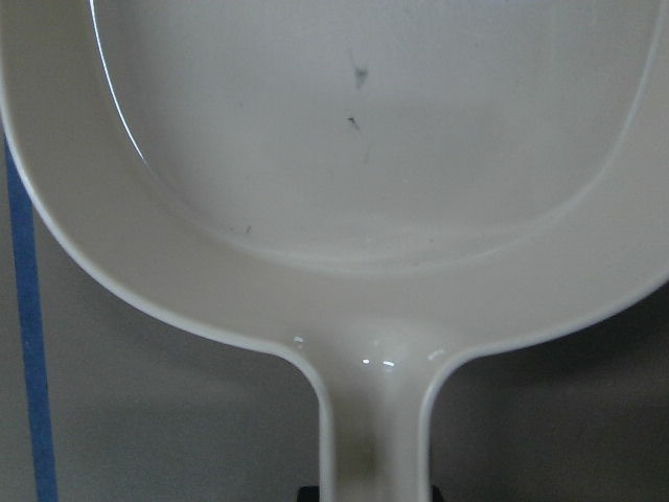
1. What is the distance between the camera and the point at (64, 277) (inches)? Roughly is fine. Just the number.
8
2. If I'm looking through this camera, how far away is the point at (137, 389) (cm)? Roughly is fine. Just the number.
21
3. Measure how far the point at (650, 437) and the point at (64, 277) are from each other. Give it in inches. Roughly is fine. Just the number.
10
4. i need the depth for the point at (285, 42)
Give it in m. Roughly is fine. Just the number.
0.17
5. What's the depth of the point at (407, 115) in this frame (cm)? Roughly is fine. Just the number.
17
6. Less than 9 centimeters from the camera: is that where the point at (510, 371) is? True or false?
False.
